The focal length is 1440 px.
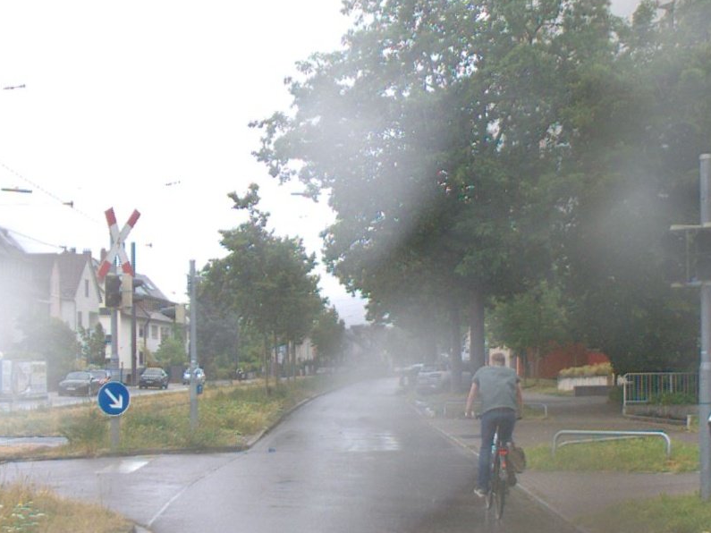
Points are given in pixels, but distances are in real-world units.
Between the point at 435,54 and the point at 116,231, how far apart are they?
18417mm

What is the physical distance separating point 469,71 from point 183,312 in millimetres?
21147

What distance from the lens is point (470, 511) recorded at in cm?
1458

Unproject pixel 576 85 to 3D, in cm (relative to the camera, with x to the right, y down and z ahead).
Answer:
(616, -480, 4065)

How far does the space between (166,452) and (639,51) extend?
918 inches

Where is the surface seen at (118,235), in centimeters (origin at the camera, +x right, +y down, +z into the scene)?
(-426, -53, 2610)

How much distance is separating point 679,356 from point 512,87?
9.47m

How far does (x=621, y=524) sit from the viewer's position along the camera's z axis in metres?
13.8

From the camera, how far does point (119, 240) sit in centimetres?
2611

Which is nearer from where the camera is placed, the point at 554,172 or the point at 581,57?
the point at 554,172

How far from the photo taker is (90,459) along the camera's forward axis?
2439 cm

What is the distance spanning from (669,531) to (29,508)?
229 inches

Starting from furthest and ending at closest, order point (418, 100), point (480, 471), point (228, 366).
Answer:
point (418, 100)
point (228, 366)
point (480, 471)

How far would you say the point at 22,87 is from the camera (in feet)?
84.3

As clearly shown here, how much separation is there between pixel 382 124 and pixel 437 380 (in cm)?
2413

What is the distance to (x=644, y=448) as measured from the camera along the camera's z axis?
2220 cm

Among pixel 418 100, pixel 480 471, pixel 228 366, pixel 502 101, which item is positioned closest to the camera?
pixel 480 471

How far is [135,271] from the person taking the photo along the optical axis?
26.2m

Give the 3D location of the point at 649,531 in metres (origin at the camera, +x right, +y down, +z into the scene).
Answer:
(2.73, 2.34, 13.28)

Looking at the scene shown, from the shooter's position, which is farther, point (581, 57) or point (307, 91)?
point (581, 57)

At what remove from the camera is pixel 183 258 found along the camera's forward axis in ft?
86.0

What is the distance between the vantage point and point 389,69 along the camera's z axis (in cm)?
4500
